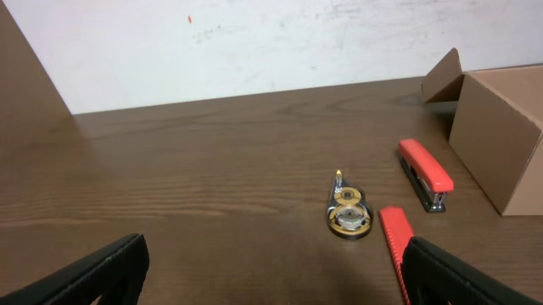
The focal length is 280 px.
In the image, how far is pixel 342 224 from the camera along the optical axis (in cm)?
27.8

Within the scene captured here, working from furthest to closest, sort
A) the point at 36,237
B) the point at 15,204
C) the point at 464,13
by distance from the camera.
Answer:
the point at 464,13
the point at 15,204
the point at 36,237

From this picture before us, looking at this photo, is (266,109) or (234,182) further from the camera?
(266,109)

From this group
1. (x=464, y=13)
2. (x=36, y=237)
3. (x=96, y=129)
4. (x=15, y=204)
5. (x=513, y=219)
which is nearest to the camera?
(x=513, y=219)

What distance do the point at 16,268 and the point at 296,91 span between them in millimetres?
513

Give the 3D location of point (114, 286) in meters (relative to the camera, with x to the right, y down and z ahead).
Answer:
(-0.047, 0.039, 0.080)

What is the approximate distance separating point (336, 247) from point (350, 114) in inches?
10.87

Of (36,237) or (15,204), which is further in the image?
(15,204)

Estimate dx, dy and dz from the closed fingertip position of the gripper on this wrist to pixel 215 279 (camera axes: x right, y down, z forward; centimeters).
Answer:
(-5.4, 8.5, 16.4)

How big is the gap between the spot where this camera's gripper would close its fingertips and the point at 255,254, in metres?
0.19

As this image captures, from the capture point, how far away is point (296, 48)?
557 millimetres

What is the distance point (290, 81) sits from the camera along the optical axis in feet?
1.97

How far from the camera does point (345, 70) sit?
22.81 inches

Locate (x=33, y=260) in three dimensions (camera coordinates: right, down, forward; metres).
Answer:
(-0.270, 0.121, 0.307)

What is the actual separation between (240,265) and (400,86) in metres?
0.47

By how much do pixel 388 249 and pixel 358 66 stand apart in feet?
1.38

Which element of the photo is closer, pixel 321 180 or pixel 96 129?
pixel 321 180

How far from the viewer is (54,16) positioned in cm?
54.0

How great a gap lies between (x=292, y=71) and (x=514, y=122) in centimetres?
41.2

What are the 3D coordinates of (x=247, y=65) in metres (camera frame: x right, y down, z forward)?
(-0.056, -0.185, 0.582)

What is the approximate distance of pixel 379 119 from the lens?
17.80 inches

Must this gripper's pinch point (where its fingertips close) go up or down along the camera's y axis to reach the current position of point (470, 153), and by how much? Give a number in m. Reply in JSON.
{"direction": "up", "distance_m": 0.033}

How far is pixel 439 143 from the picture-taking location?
1.245 feet

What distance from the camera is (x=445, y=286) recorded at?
0.07 m

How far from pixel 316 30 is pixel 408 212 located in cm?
39.3

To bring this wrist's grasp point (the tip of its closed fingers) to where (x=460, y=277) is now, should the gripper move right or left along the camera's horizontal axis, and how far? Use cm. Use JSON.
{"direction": "right", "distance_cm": 4.7}

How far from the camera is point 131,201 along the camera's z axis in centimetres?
36.8
